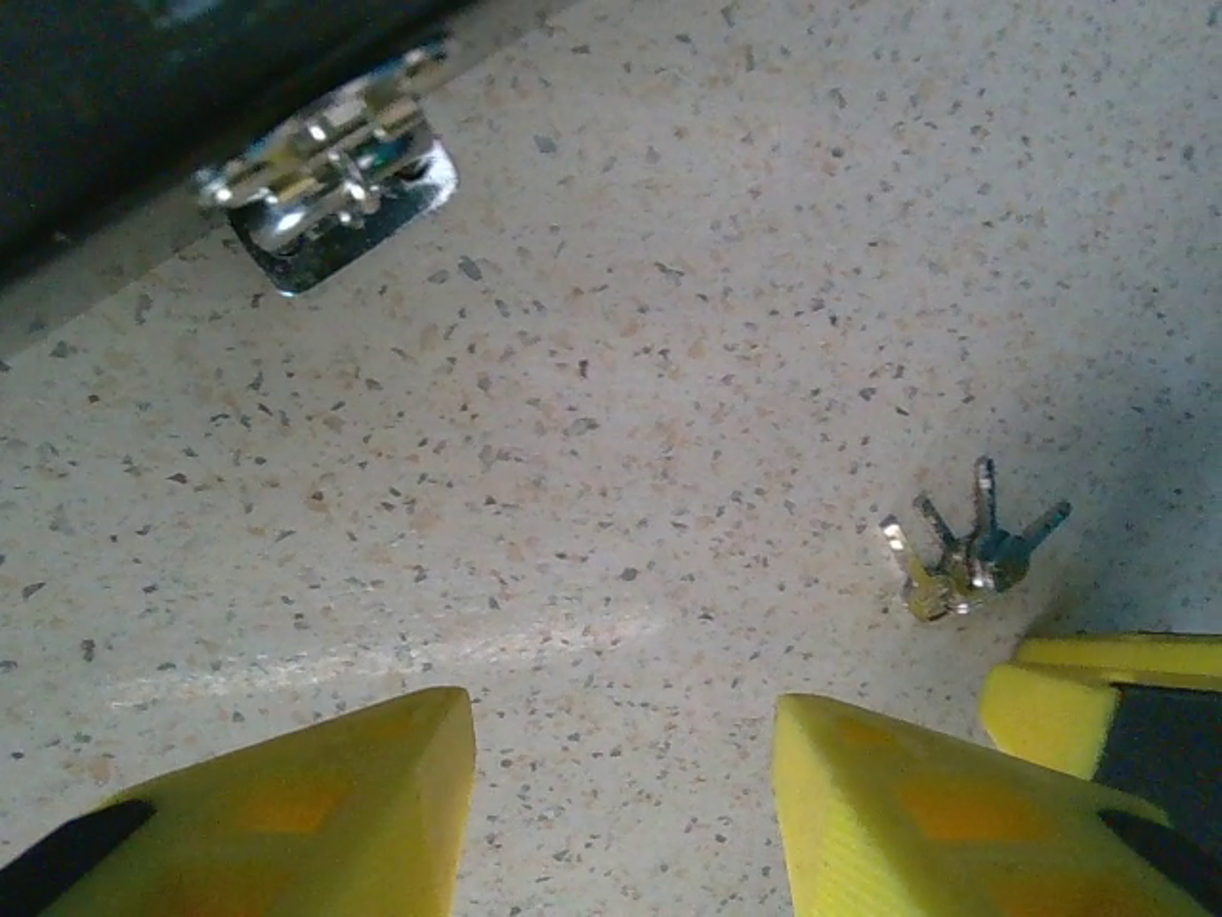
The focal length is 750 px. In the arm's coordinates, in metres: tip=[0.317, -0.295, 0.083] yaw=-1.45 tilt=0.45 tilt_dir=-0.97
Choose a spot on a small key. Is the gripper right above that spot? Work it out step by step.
Small key: pixel (982, 564)
Going straight down, the gripper lands at: (493, 541)
Error right in the picture ~ 0.134 m
Error up in the picture ~ -0.025 m
Picture right, in the arm's axes = (cos(yaw), sin(yaw)) = (cos(-1.45), sin(-1.45)) = (0.121, -0.993)
Picture up, in the arm's axes = (-sin(yaw), cos(yaw)) = (0.993, 0.121)
Move = error right * picture right + error up * picture up = 0.134 * (0.121, -0.993) + (-0.025) * (0.993, 0.121) = (-0.009, -0.136) m
Target = tip + move = (0.317, -0.295) + (-0.009, -0.136) = (0.308, -0.431) m
Distance to move = sqrt((-0.009)**2 + (-0.136)**2) = 0.136 m
Lined up (within 0.02 m)? 0.136 >= 0.02, so no
